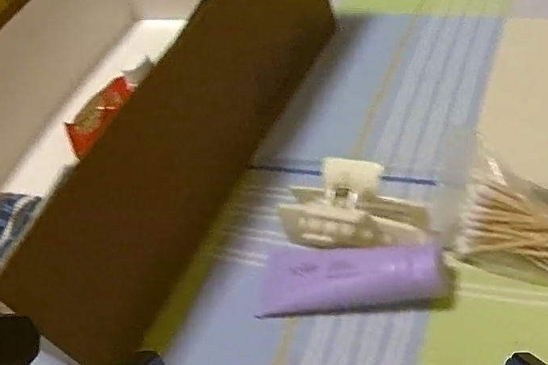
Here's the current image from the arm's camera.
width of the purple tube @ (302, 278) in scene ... 33 millimeters
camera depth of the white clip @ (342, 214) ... 320 millimeters
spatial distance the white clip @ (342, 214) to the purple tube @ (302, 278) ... 45 millimeters
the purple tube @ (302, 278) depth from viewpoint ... 334 millimeters
